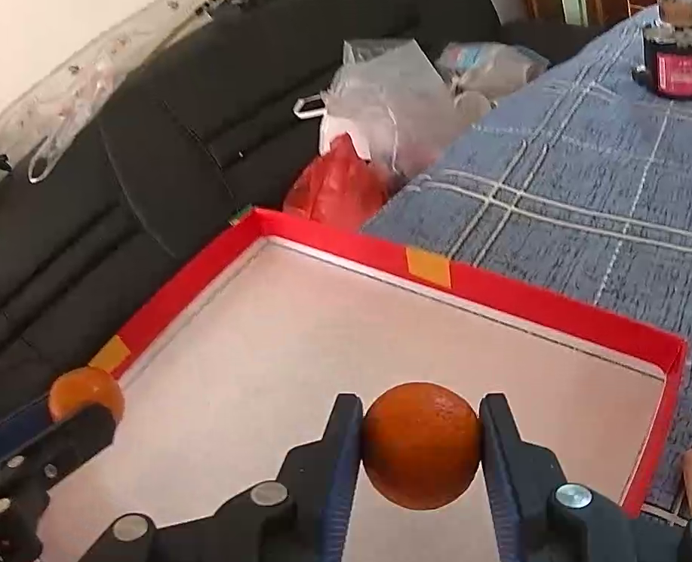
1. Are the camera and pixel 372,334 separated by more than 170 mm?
Yes
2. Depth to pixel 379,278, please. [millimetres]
254 mm
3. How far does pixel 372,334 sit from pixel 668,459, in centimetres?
14.9 cm
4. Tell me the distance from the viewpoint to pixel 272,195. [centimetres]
97.4 cm
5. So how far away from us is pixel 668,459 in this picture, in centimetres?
13.7 cm
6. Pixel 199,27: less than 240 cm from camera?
Yes
